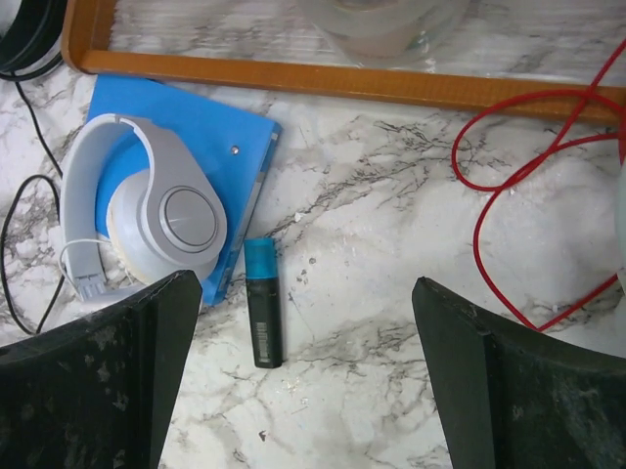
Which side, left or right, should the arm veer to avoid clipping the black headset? right
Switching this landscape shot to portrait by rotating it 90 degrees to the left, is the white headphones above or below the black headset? above
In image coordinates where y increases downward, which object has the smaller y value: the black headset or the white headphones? the black headset
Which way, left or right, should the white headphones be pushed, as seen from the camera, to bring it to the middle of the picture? right
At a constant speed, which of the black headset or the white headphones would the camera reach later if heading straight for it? the black headset
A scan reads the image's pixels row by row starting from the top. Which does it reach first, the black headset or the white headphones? the black headset
